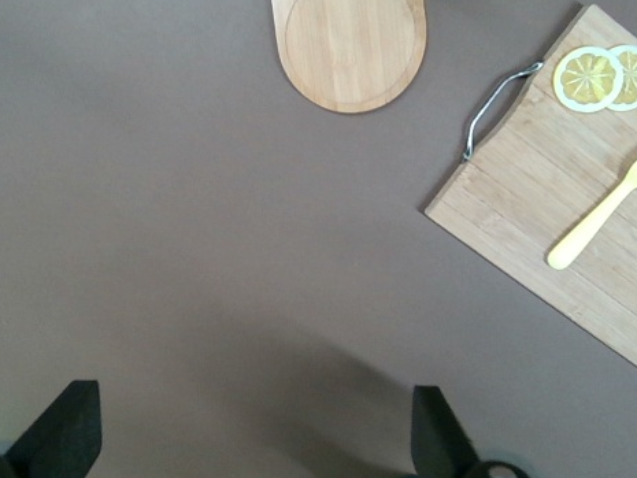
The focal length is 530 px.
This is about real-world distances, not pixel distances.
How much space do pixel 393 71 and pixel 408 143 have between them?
0.230 feet

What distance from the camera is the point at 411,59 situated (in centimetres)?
49.1

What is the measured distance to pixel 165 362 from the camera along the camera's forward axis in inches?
22.60

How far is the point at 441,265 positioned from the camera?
1.811 feet

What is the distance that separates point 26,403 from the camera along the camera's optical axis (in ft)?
1.914

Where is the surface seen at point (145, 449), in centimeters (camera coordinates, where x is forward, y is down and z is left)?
(60.1, 23.9, 19.6)

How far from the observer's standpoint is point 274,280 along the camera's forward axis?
0.553 metres

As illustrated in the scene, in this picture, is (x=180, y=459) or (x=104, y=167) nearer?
(x=104, y=167)

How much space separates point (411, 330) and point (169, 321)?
10.11 inches

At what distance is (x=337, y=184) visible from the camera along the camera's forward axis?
528 mm

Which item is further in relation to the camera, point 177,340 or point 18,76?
point 177,340

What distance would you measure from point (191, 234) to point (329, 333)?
0.178m

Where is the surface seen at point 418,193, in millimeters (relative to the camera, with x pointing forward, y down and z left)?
(533, -45, -99)

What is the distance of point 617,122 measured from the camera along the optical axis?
50.4 centimetres

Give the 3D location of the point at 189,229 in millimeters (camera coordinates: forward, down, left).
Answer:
(537, -10, 132)

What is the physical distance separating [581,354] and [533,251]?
0.135 m

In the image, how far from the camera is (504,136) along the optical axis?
19.88 inches

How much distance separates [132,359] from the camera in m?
0.572

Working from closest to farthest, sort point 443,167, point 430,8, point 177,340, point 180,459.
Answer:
point 430,8 → point 443,167 → point 177,340 → point 180,459

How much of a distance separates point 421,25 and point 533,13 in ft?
0.350

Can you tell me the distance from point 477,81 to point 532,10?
0.080 meters

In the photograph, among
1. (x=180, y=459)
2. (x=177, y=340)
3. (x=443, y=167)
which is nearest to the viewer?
(x=443, y=167)
